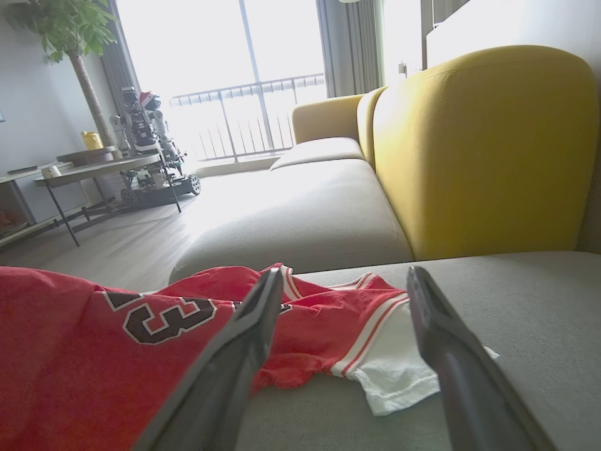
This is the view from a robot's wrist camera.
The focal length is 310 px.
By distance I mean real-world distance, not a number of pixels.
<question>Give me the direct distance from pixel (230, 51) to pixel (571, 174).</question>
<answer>3664 millimetres</answer>
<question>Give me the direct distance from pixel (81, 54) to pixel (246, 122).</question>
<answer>1573 millimetres</answer>
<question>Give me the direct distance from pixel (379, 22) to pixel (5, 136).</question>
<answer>3152 millimetres</answer>
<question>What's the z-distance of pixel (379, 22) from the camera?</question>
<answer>2770 millimetres</answer>
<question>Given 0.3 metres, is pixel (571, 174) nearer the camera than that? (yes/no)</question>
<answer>no</answer>
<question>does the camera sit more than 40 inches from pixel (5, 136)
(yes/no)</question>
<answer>yes</answer>
